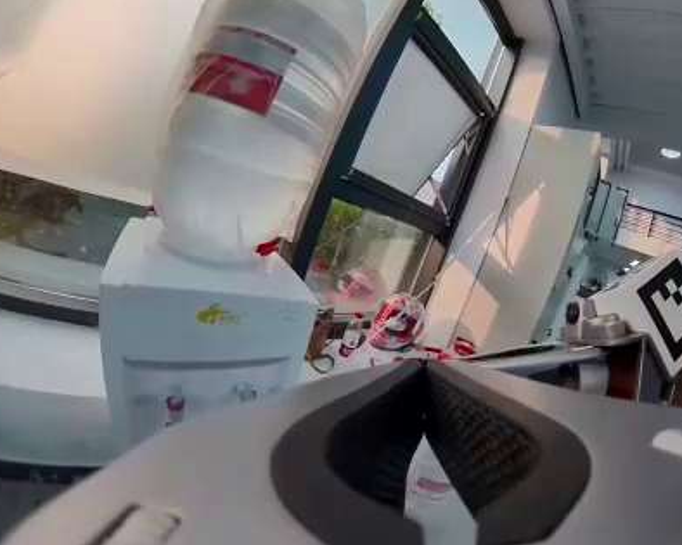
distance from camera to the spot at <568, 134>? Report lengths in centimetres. It's roughly 91.5 centimetres from the lens.
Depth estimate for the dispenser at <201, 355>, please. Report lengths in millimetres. It's about 350 millimetres away.
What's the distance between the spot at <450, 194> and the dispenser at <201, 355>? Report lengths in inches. It comes to 59.0 inches.
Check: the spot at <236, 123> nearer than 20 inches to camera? Yes
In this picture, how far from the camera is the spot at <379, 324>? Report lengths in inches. Close to 51.4 inches.
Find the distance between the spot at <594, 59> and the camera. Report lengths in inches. Looks like 39.1 inches.
